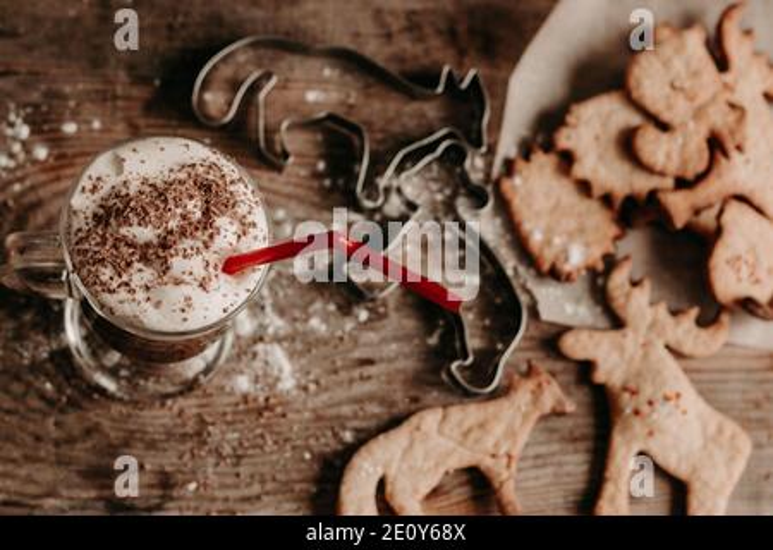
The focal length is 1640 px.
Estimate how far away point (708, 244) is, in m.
0.77
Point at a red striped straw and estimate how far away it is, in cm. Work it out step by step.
Pixel: (349, 250)
Edges: (227, 258), (461, 298)
Apparent size = √((461 - 227)² + (298 - 258)²) = 237 px
Real size ≈ 9.5 cm
Depth = focal length · real size / apparent size = 1640 · 9.5 / 237 = 65.7 cm
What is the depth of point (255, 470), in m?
0.74
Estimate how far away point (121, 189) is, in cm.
65.1
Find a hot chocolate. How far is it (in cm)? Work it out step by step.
Pixel: (164, 234)
Edges: (115, 148), (213, 322)
Apparent size = √((213 - 115)² + (322 - 148)²) = 200 px
Real size ≈ 7.9 cm
Depth = focal length · real size / apparent size = 1640 · 7.9 / 200 = 64.8 cm
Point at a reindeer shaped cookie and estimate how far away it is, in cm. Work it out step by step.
Pixel: (660, 399)
Edges: (612, 272), (703, 513)
Apparent size = √((703 - 612)² + (513 - 272)²) = 258 px
Real size ≈ 11.7 cm
Depth = focal length · real size / apparent size = 1640 · 11.7 / 258 = 74.4 cm
